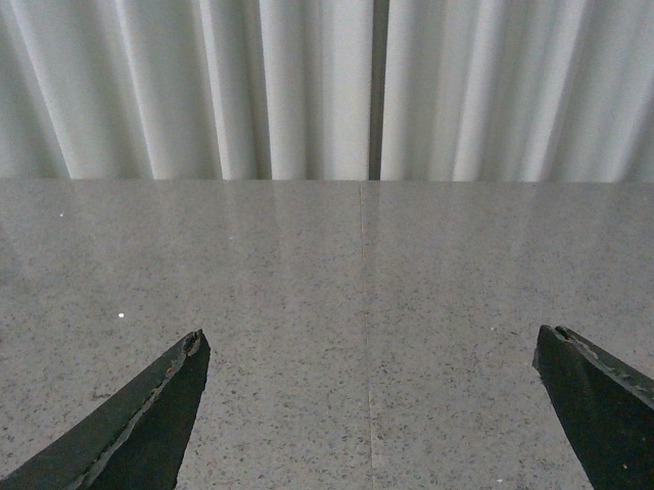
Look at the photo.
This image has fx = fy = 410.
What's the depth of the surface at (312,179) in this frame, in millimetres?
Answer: 704 millimetres or so.
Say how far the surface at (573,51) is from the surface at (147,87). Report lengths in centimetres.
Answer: Around 61 centimetres, point to point.
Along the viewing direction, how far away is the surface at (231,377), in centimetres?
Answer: Roughly 30 centimetres.
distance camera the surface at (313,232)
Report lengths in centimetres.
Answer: It's about 50 centimetres away.
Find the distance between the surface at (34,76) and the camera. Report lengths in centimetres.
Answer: Its depth is about 61 centimetres.
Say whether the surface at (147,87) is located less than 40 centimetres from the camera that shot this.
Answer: no
